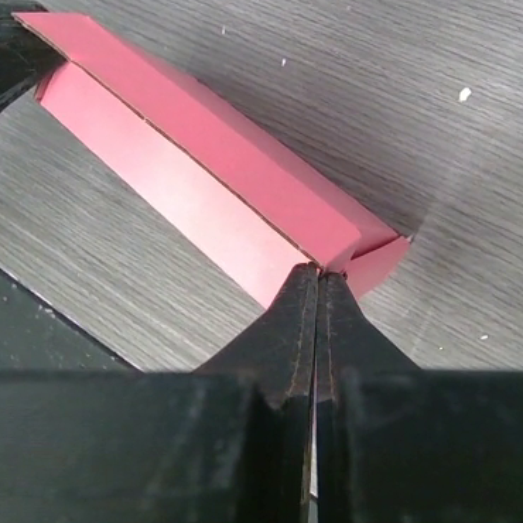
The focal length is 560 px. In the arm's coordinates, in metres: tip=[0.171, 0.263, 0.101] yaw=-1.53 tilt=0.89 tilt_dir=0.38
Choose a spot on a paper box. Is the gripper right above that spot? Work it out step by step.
Paper box: at (257, 209)
Going straight down, the gripper lands at: (366, 263)
Offset right in the image ≈ -0.019 m
Offset up in the image ≈ 0.019 m
Image right, in the arm's axes = (cos(yaw), sin(yaw)) = (cos(-1.53), sin(-1.53)) = (0.041, -0.999)
Image up, in the arm's axes = (-sin(yaw), cos(yaw)) = (0.999, 0.041)
Move = offset right × image right + offset up × image up = -0.019 × (0.041, -0.999) + 0.019 × (0.999, 0.041) = (0.018, 0.020) m
New position = tip + move = (0.171, 0.263) + (0.018, 0.020) = (0.189, 0.283) m
Length of the move = √(0.018² + 0.020²) = 0.027 m
Lined up (within 0.02 m)? 0.027 ≥ 0.02, so no
